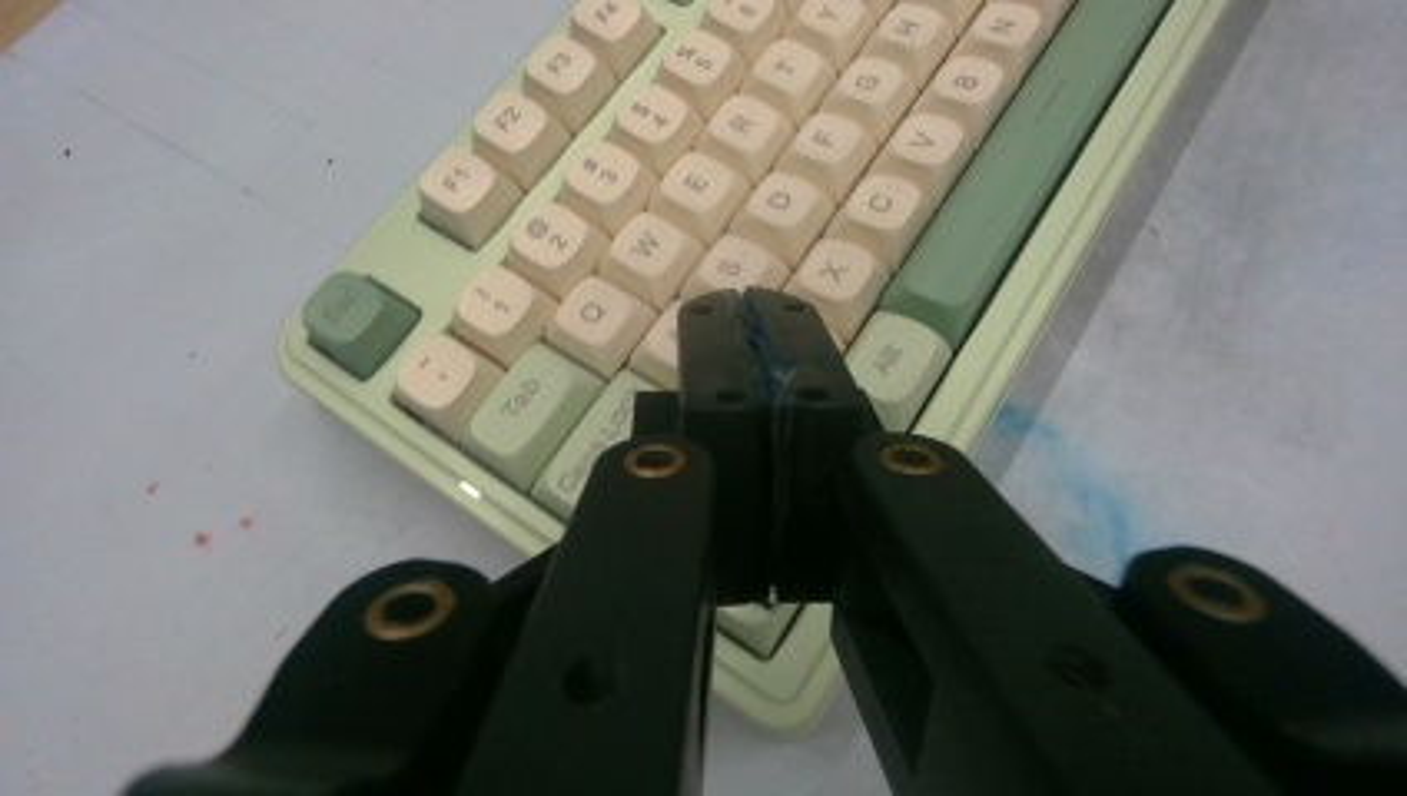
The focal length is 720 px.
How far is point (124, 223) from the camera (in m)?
0.23
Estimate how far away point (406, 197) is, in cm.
17.2
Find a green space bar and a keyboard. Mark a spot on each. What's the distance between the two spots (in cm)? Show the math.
Green space bar: pixel (963, 250), depth: about 14.5 cm
Keyboard: pixel (851, 154), depth: about 15.7 cm
Difference across the image: about 3.1 cm
Depth difference = 15.7 - 14.5 = 1.2 cm
Straight-line distance = sqrt(difference across the image^2 + depth difference^2) = sqrt(3.1^2 + 1.2^2) = 3.3 cm
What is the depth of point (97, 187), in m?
0.24
